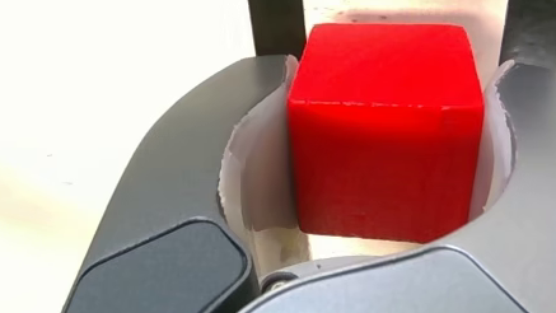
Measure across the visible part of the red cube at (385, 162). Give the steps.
Actual span ~ 5.4 cm
Edge pixels: (385, 24), (385, 238)
Apparent span = 238 - 24 = 214 px
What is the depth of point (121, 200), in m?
0.081
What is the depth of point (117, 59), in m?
0.184
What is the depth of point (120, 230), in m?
0.075
